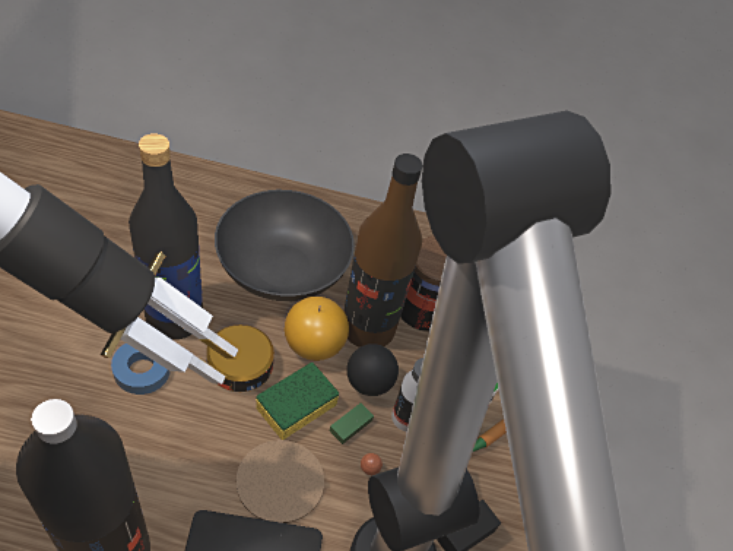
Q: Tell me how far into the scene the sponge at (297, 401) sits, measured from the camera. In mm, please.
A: 922 mm
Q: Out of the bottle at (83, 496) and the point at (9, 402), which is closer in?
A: the bottle at (83, 496)
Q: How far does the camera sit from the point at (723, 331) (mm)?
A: 2019 mm
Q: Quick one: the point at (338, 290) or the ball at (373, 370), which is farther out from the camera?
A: the point at (338, 290)
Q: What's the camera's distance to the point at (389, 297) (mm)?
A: 934 mm
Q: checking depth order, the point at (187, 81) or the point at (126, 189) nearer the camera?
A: the point at (126, 189)
